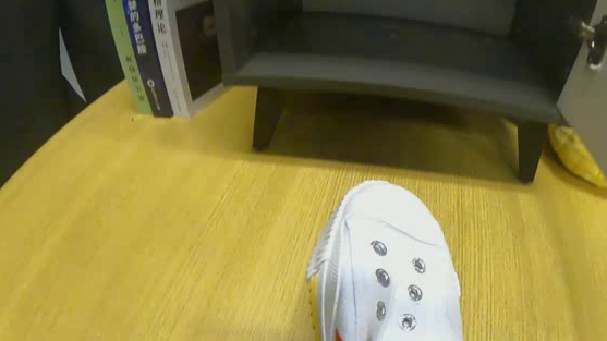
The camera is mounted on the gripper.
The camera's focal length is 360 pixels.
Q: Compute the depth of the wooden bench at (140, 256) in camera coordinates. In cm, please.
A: 30.8 cm
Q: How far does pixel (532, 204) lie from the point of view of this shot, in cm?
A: 33.7 cm
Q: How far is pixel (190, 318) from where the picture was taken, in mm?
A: 255 mm
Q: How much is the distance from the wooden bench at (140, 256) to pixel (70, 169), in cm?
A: 24.5 cm
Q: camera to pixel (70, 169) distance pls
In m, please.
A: 0.439 m
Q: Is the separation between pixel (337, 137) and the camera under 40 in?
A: Yes
